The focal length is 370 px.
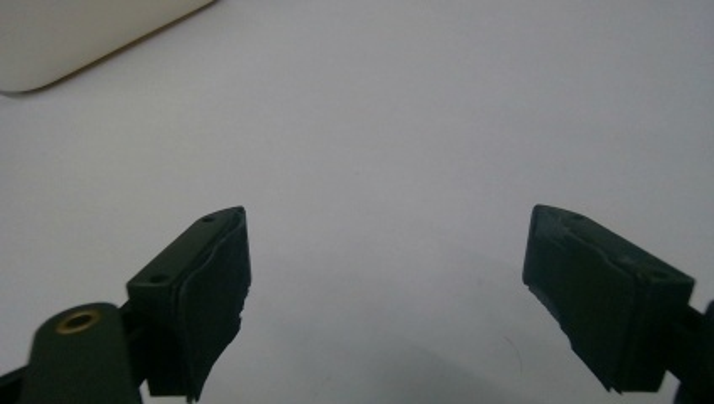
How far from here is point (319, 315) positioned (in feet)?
0.464

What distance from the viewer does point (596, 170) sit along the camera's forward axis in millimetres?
178

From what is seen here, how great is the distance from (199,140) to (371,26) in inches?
7.24

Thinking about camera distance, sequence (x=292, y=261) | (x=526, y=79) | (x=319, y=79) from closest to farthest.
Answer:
(x=292, y=261)
(x=526, y=79)
(x=319, y=79)

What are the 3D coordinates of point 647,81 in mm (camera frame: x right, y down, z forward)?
(179, -74, 223)

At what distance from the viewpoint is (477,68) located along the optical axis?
253mm

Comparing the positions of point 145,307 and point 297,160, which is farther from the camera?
point 297,160

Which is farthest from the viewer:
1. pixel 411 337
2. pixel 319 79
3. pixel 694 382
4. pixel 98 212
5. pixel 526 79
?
pixel 319 79

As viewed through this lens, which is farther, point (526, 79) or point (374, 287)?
point (526, 79)

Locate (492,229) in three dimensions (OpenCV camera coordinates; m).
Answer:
(0.060, 0.012, 0.160)

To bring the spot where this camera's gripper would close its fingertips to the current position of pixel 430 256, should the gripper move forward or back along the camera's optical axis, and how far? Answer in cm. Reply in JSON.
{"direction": "forward", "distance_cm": 4.2}

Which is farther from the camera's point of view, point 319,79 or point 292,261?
point 319,79

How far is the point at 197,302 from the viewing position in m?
0.069

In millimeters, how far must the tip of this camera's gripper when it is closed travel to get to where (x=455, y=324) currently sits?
52

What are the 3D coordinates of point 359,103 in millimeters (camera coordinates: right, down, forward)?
(2, -64, 237)

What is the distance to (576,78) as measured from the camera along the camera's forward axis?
0.233 metres

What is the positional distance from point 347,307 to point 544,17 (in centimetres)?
29.1

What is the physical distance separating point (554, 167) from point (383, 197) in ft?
0.287

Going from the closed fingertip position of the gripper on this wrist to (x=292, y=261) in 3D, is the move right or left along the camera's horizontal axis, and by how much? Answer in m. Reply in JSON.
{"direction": "left", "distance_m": 0.037}

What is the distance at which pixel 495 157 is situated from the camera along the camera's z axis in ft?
0.626

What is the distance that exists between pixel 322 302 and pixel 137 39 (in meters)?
0.346

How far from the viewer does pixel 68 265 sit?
170mm

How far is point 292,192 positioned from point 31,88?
25.9 centimetres

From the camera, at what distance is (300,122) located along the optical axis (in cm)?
23.0

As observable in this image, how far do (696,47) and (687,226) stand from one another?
0.558ft

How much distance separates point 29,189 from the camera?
0.211 metres

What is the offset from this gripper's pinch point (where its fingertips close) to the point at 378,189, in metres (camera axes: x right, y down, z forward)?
(0.002, -0.013, 0.071)
